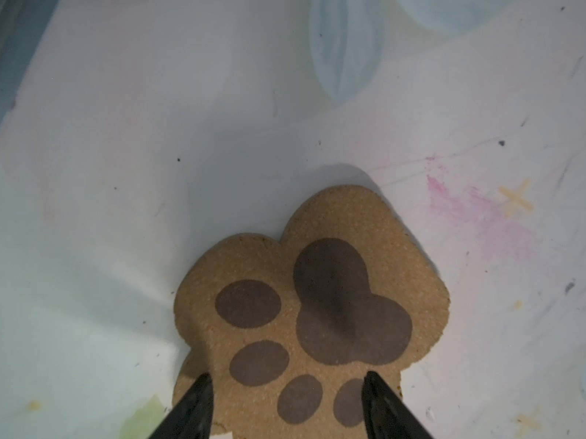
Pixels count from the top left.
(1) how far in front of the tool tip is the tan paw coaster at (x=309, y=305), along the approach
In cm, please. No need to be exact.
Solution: Approx. 2 centimetres.
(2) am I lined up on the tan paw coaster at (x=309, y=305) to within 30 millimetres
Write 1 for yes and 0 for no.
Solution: 1
